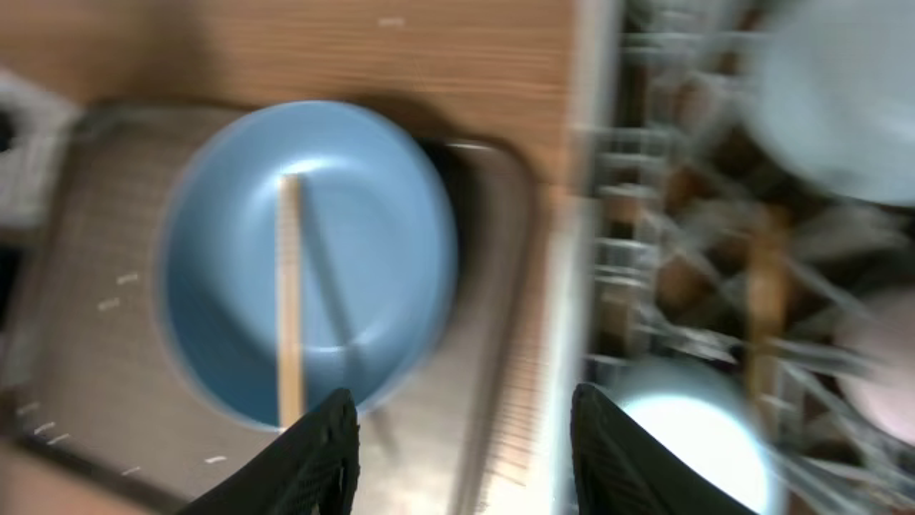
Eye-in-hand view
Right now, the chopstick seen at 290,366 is 255 millimetres from the gripper tips.
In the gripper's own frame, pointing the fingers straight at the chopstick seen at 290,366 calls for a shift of 114 millimetres left and 132 millimetres down.
